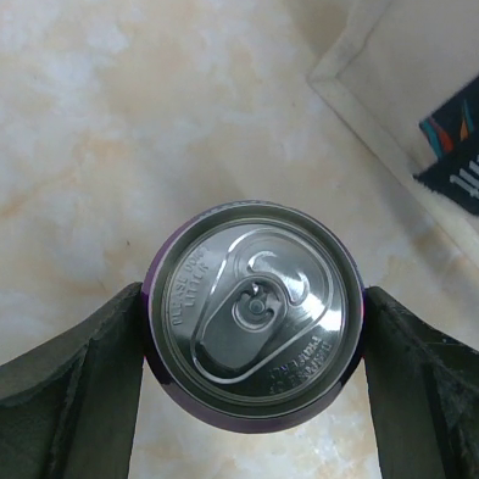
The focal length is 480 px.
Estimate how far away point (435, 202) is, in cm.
25.3
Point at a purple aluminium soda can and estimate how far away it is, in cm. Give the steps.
Location: (252, 289)
Edge pixels: (252, 201), (252, 432)
Apparent size = 432 - 201 = 231 px
Real size ~ 6.0 cm
Depth = focal length * real size / apparent size = 480 * 6.0 / 231 = 12.5 cm
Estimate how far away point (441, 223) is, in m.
0.254
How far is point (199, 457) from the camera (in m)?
0.233
